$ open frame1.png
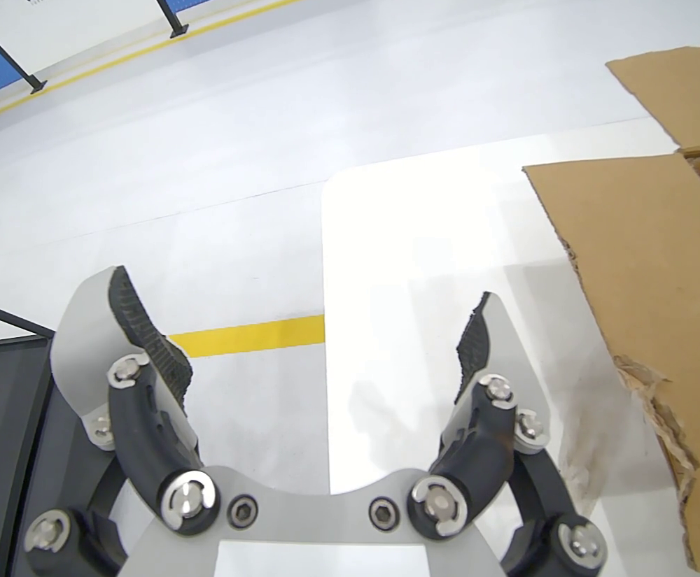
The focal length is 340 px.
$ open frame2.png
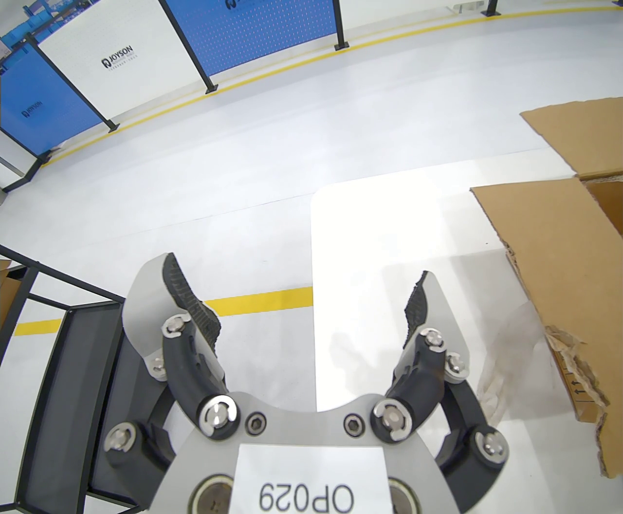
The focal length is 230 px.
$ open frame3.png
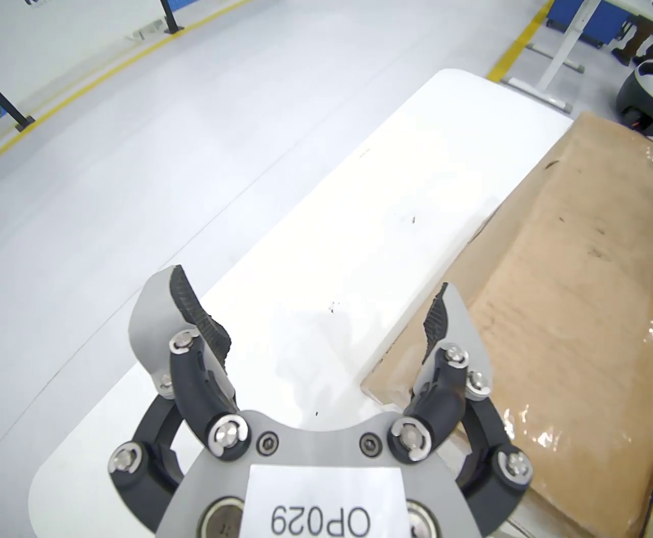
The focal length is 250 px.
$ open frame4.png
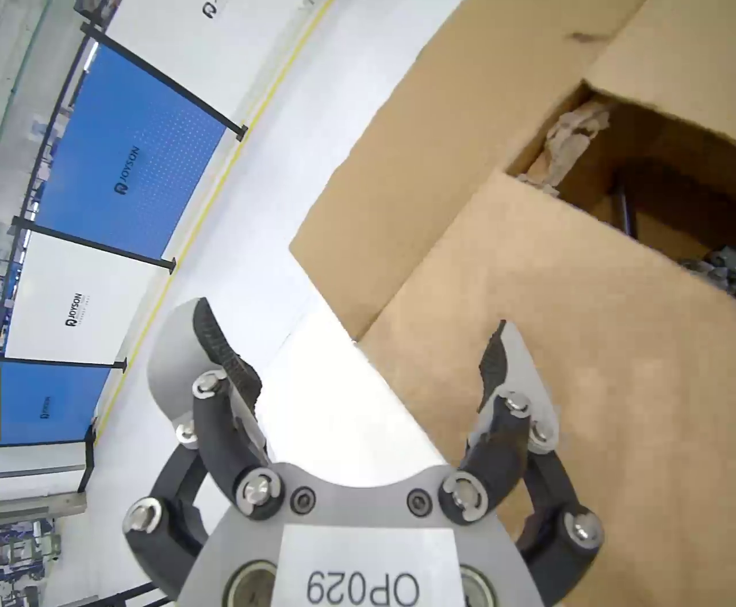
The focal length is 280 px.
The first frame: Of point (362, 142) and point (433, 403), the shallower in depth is point (433, 403).
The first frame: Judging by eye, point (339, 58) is 1.71 m from the camera.
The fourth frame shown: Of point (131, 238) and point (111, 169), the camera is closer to point (111, 169).
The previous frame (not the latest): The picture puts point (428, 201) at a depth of 0.34 m.
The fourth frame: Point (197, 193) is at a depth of 2.35 m.
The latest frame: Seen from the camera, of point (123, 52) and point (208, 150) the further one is point (208, 150).
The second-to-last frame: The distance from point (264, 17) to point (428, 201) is 2.76 m.
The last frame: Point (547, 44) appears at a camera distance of 0.13 m.
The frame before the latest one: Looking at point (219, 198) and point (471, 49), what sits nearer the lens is point (219, 198).
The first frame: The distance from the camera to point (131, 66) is 2.08 m.
